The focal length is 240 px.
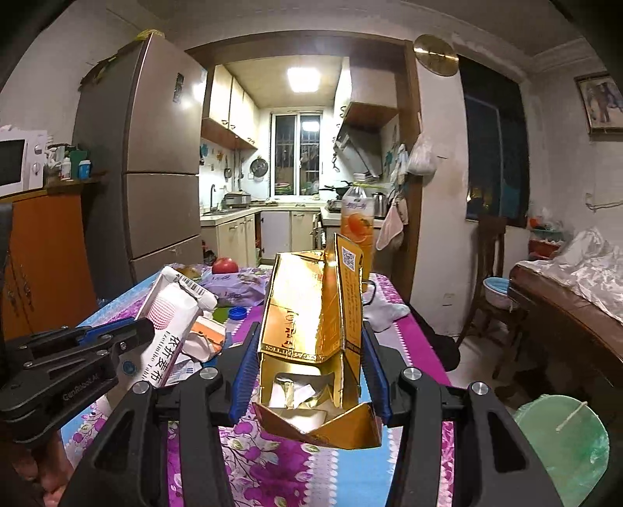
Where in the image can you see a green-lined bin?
(564, 452)

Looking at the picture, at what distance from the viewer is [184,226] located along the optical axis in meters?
1.122

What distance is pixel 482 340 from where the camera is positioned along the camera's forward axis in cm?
146.7

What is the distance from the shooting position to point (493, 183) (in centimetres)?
134.3

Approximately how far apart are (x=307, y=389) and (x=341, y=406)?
17mm

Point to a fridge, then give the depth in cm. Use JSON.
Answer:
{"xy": [155, 164], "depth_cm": 81.9}

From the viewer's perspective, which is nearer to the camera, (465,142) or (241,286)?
(241,286)

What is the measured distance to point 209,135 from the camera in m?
2.149

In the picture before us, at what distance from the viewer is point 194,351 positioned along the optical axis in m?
0.306

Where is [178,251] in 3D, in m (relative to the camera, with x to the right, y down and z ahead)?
(-0.673, -0.072, 1.078)

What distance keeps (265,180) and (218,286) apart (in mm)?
3260

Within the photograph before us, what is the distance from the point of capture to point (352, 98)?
141.2 centimetres

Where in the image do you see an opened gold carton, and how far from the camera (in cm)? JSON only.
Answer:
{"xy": [311, 312], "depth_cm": 11.8}

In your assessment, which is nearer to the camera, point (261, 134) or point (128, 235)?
point (128, 235)

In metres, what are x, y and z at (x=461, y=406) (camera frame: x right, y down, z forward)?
(0.052, 0.049, 0.060)

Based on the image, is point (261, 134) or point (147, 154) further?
point (261, 134)

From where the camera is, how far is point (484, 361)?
124.3cm

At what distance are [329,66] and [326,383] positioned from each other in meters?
2.702

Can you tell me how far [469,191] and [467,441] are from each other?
1733 mm

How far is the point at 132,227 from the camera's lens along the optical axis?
75.3 cm
